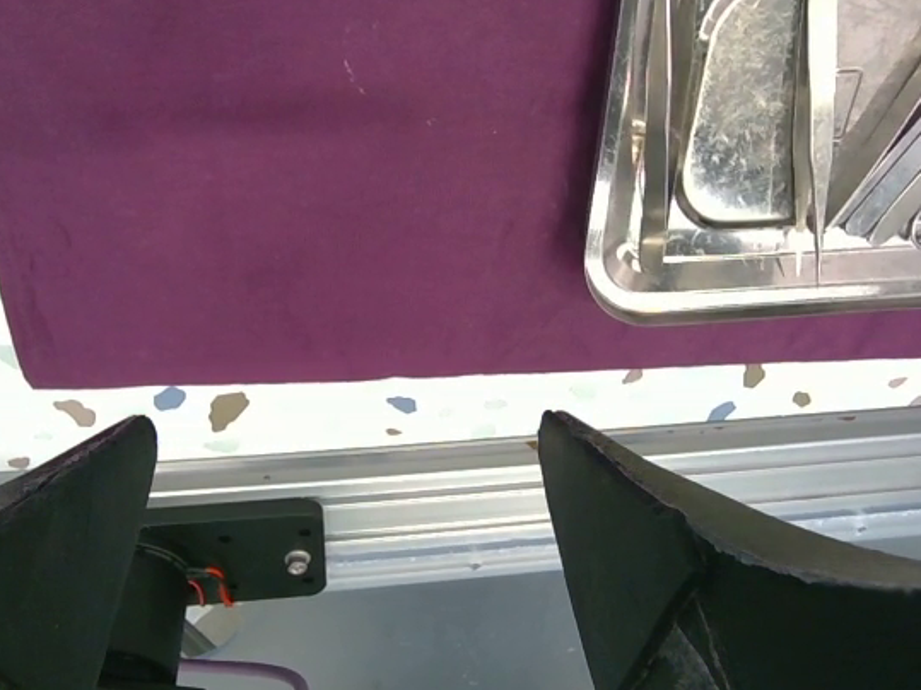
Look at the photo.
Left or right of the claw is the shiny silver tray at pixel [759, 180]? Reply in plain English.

To grasp the shiny silver tray, the jaws have to slide right.

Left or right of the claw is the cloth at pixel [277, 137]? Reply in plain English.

To grasp the cloth, the jaws have to slide left.

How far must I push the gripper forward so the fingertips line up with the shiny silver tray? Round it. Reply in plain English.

The fingertips would draw level with the shiny silver tray after a forward move of 0.13 m.

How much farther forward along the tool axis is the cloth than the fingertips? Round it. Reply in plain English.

Measured along the approach axis, the fingertips are short of the cloth by 0.12 m.

